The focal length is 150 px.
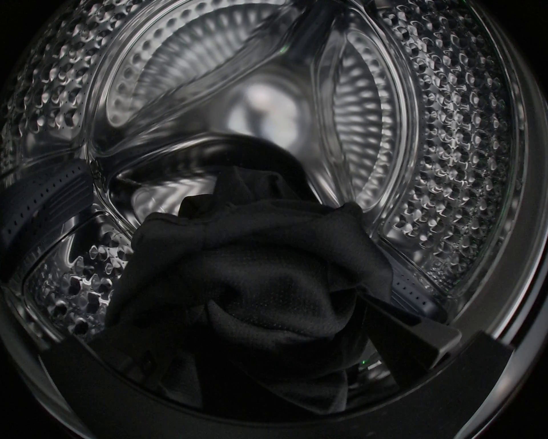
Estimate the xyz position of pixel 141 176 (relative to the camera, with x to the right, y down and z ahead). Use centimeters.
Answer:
(-15.9, -5.2, 13.8)

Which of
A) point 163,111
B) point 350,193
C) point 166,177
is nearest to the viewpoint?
point 163,111

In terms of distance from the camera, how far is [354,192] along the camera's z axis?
7.97 inches

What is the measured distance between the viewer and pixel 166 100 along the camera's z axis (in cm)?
10.1

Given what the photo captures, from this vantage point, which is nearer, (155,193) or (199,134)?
(199,134)

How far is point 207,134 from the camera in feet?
0.410

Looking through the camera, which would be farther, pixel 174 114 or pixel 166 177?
pixel 166 177

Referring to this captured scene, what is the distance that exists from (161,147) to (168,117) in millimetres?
32

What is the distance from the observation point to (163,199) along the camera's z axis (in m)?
0.164

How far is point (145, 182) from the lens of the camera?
0.144 m

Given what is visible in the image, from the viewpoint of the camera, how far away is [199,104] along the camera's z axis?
4.17 inches

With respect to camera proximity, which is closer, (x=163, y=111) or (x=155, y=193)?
(x=163, y=111)

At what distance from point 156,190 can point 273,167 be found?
0.485 ft

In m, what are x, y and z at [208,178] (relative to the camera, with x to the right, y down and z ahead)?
(-0.072, -0.045, 0.153)

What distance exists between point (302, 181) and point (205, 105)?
0.423 feet

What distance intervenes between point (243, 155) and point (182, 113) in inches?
2.93

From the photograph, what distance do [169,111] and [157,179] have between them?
0.259 feet

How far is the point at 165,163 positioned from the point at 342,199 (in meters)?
0.224

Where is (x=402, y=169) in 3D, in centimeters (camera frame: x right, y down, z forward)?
(21.5, -8.3, 19.2)

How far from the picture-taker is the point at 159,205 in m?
0.167

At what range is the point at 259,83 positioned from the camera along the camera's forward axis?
104 millimetres

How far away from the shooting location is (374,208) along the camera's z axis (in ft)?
0.760

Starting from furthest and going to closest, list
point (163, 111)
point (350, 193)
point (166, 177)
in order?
point (350, 193), point (166, 177), point (163, 111)
